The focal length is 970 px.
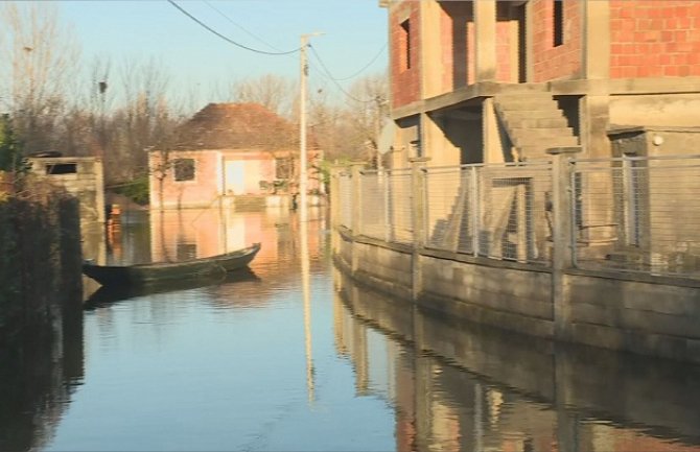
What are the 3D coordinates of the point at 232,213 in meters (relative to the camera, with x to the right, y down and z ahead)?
(-6.97, -0.74, 57.31)

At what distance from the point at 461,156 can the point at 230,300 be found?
28.7ft

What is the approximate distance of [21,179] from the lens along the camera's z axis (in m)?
14.3

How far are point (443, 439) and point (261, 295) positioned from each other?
11337 millimetres

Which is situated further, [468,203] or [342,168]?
[342,168]

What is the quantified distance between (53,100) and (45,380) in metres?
31.5

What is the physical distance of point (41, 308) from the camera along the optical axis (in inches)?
568

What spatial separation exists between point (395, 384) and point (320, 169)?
5194cm

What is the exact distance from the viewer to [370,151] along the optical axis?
67875 millimetres

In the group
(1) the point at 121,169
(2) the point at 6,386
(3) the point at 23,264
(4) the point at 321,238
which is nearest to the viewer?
(2) the point at 6,386

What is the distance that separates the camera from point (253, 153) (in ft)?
216

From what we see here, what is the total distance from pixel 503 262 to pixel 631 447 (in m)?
6.30

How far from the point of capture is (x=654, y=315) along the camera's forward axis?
11.1 metres

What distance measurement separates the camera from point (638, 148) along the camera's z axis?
17250mm

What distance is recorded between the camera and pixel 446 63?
25125mm

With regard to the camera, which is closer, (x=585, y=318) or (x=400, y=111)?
(x=585, y=318)

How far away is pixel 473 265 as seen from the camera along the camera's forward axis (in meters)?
14.6

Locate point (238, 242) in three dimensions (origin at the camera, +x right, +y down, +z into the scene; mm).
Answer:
(-3725, 560, 32375)

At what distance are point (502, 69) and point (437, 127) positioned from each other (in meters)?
2.16

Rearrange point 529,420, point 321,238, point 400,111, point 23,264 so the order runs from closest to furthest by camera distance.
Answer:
point 529,420
point 23,264
point 400,111
point 321,238

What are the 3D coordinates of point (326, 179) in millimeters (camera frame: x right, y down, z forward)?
(-1531, -3061, 62969)

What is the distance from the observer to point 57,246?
16.2m

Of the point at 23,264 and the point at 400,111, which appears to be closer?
the point at 23,264
